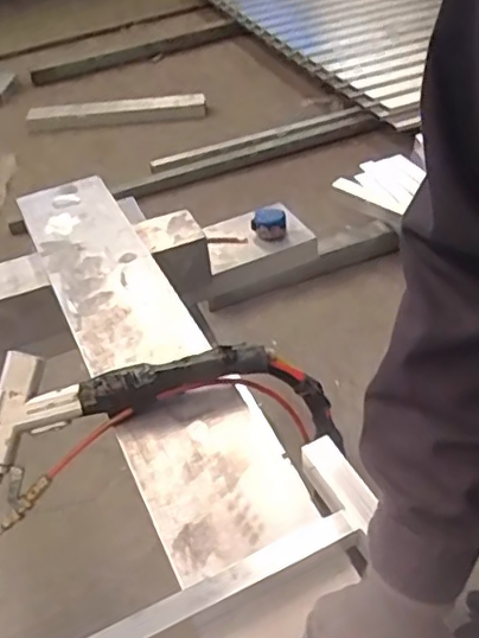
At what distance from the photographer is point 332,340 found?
6.524ft

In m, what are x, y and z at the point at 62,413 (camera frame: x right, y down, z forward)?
(-0.201, 0.107, 0.757)

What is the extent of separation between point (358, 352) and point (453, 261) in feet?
5.17

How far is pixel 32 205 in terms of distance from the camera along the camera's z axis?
1.18 metres

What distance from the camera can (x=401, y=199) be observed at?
255.8 centimetres

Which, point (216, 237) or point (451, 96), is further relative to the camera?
point (216, 237)

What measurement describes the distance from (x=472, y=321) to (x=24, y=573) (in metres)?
1.33

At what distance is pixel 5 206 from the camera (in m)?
2.69

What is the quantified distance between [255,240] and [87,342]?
1.769ft

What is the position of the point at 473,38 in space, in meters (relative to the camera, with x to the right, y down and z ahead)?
(0.129, -0.154, 0.374)

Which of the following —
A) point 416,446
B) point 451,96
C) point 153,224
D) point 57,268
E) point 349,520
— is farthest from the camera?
point 153,224

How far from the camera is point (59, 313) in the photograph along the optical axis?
113.1 centimetres

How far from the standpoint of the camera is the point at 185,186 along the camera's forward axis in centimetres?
279.9

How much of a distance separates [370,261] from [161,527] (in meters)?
1.81

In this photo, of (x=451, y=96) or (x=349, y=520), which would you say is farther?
(x=349, y=520)

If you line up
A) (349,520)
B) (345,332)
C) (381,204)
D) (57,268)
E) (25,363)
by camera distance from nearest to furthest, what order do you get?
(349,520) < (25,363) < (57,268) < (345,332) < (381,204)

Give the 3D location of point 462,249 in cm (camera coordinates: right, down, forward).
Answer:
(13.4, -4.1, 40.2)

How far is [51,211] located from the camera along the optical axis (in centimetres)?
116.5

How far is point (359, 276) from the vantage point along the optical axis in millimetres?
2277

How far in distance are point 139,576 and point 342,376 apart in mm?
802

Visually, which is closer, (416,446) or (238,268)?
(416,446)

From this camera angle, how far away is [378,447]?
47.8cm

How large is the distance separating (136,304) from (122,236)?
193 mm
